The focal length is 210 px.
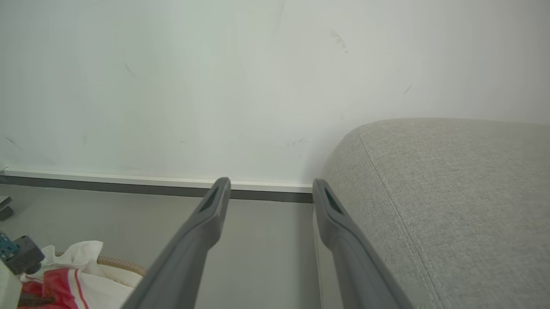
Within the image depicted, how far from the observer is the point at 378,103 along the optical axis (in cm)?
44.5

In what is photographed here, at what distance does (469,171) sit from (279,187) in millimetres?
437

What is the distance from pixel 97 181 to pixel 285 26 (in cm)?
66.9

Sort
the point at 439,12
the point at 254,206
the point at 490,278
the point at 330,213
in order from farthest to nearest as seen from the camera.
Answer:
the point at 254,206, the point at 439,12, the point at 490,278, the point at 330,213

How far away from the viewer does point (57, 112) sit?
1.627ft

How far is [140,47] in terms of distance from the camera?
0.402 m

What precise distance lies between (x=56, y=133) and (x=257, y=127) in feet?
1.788

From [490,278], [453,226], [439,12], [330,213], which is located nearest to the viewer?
[330,213]

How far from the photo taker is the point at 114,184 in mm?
636

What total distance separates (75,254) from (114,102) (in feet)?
1.111

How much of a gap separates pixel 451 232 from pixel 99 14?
0.617m

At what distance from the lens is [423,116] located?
0.456 meters

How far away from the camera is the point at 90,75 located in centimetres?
43.9

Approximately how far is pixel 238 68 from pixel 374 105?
11.74 inches

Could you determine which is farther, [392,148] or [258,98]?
[258,98]

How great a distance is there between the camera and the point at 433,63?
390 millimetres

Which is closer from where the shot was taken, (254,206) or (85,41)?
(85,41)

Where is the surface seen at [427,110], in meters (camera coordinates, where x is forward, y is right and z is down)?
(0.448, 0.336, -0.132)

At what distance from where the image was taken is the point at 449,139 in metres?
0.245

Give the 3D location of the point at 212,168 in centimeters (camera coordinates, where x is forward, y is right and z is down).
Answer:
(58.1, -17.4, -0.6)

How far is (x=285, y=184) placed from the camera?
595mm

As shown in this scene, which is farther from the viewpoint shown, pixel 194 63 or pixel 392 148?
pixel 194 63

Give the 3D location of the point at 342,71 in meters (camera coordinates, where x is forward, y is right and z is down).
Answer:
(0.411, 0.135, -0.199)
